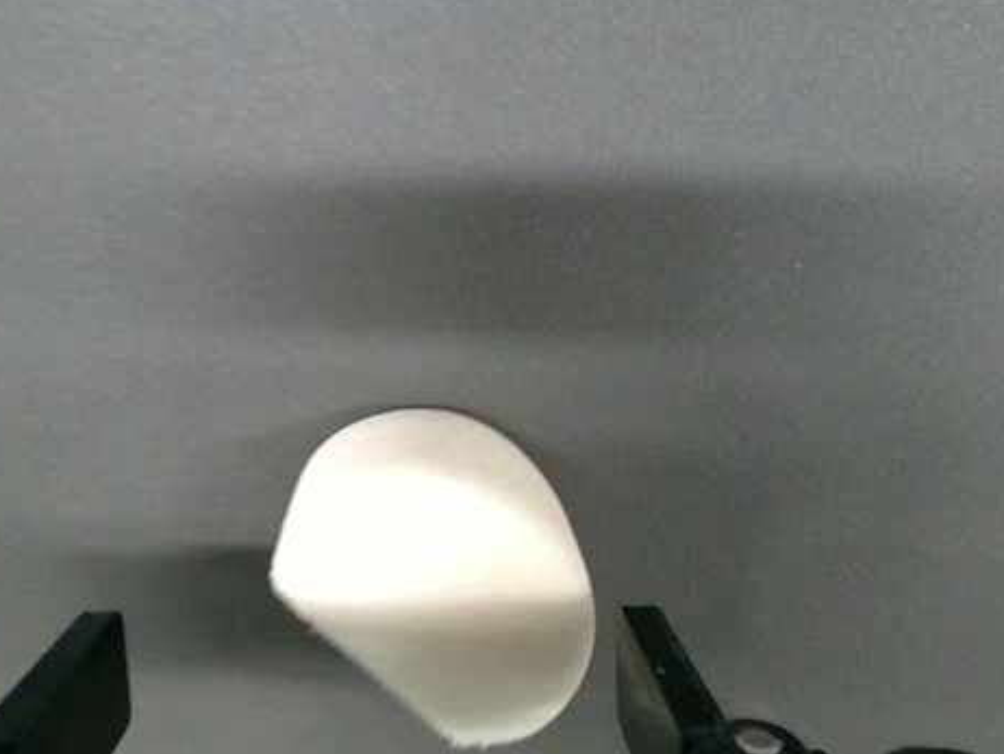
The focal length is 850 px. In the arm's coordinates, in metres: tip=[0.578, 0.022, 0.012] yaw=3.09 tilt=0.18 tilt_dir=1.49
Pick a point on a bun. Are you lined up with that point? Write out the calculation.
Bun: pixel (435, 572)
Going straight down, the gripper lands at: (375, 664)
Offset right in the picture ≈ 0.012 m
Offset up in the picture ≈ 0.024 m
Picture right, in the arm's axes = (cos(yaw), sin(yaw)) = (cos(3.09), sin(3.09)) = (-0.999, 0.052)
Picture up, in the arm's axes = (-sin(yaw), cos(yaw)) = (-0.052, -0.999)
Move = offset right × picture right + offset up × picture up = 0.012 × (-0.999, 0.052) + 0.024 × (-0.052, -0.999) = (-0.013, -0.023) m
Goal = tip + move = (0.578, 0.022) + (-0.013, -0.023) = (0.565, -0.001) m
Length of the move = √((-0.013)² + (-0.023)²) = 0.026 m
Lined up (within 0.02 m)? 0.026 ≥ 0.02, so no
